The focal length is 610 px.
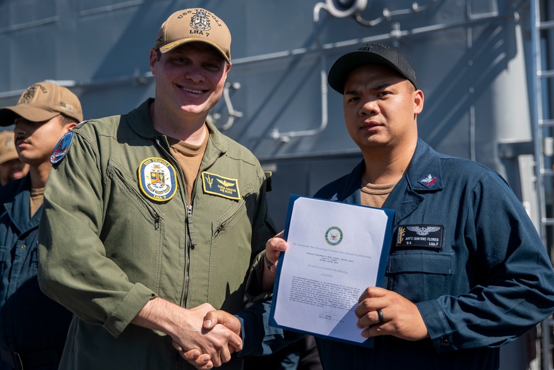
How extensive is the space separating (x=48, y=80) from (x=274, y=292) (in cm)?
589

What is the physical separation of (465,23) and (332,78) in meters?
2.89

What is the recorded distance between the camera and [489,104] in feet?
15.6

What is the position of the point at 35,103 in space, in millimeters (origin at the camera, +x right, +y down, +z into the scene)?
(-1275, -431, 3243)

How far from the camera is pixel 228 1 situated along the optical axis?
6.02 meters

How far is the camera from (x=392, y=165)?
7.69 ft

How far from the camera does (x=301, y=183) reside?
5201 millimetres

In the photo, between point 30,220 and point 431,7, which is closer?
point 30,220

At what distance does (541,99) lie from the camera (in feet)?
15.1

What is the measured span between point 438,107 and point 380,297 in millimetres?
3262

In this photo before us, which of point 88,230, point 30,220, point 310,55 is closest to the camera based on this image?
point 88,230

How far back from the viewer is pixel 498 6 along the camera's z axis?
188 inches

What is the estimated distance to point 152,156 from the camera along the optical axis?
235cm

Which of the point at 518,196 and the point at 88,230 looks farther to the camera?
the point at 518,196

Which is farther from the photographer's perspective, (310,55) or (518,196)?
(310,55)

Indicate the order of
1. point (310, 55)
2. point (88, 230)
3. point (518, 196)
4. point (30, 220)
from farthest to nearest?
1. point (310, 55)
2. point (518, 196)
3. point (30, 220)
4. point (88, 230)

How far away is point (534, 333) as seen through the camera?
4.36 metres

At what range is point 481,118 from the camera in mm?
4765

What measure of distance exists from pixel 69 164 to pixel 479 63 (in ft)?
11.9

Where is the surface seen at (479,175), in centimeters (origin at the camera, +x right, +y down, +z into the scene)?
(73, -3, 219)

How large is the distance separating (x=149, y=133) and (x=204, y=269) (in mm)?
568

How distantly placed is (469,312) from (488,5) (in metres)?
3.50

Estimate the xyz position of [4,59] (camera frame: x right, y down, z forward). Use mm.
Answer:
(-3345, -1539, 7565)
